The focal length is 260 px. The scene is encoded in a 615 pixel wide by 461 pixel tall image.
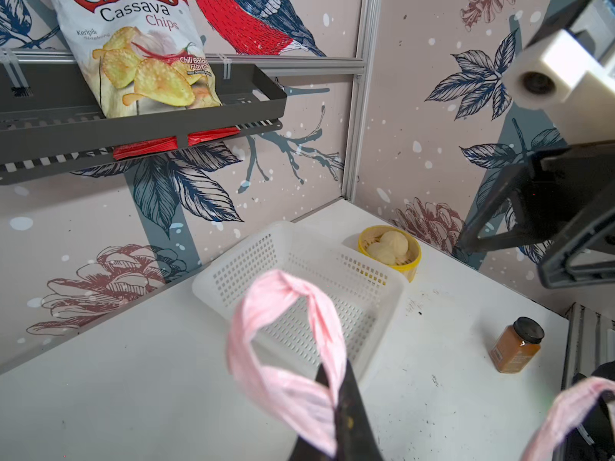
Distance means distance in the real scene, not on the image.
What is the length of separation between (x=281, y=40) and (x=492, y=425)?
829 millimetres

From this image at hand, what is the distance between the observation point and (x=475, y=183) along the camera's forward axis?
670 millimetres

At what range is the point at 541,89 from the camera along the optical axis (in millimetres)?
147

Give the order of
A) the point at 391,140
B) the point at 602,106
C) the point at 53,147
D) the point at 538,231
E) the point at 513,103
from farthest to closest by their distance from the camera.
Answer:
the point at 391,140 → the point at 513,103 → the point at 53,147 → the point at 538,231 → the point at 602,106

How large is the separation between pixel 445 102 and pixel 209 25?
1.877ft

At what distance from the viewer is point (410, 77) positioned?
0.695 metres

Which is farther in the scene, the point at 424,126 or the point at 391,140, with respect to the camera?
the point at 391,140

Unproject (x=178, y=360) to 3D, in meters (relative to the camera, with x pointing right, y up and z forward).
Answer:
(-0.226, -0.217, 0.488)

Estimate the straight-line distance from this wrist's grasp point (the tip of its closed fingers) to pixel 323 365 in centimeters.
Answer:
1.0

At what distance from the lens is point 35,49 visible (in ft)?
1.173

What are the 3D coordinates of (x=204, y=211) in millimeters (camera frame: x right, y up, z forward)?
(-252, 46, 668)

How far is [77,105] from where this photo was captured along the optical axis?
39.4 cm

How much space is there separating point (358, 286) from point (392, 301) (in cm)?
8.6

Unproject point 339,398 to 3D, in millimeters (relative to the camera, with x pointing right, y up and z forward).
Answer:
(10, -46, 76)

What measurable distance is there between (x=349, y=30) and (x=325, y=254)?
0.601m

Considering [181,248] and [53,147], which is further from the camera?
[181,248]

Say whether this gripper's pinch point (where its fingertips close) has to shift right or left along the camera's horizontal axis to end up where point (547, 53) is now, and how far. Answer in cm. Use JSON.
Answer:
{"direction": "right", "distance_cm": 12.3}

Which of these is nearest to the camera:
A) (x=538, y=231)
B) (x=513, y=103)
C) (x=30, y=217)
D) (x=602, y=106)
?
(x=602, y=106)

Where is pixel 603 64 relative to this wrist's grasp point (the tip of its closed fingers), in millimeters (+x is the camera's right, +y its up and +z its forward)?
(152, 133, 29)

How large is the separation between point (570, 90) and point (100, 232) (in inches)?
26.84

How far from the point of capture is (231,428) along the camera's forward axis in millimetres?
406

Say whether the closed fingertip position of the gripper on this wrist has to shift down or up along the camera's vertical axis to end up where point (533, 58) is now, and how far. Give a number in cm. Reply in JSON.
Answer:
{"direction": "up", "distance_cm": 14.1}

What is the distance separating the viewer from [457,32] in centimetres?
57.7

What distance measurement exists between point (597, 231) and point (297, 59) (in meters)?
0.638

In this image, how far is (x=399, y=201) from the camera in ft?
2.859

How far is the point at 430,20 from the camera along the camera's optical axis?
2.000ft
